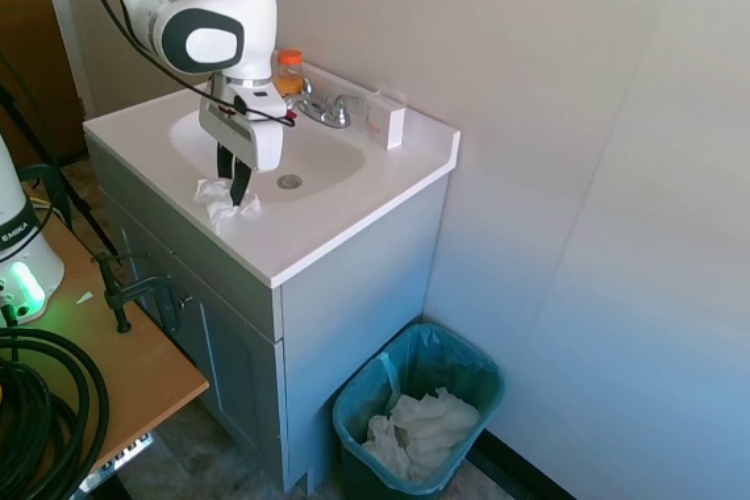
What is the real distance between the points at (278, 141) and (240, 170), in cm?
9.5
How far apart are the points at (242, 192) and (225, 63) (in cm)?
22.8
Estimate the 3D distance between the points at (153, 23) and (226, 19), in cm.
9.5
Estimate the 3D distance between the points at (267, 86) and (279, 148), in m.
0.096
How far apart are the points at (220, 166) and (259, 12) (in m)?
0.269
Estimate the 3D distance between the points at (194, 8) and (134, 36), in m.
0.141
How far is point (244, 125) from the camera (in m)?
0.768
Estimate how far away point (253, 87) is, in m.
0.750
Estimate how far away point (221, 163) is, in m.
0.852
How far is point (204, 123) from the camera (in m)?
0.862
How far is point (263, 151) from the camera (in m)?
0.743
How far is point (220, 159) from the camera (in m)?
0.854
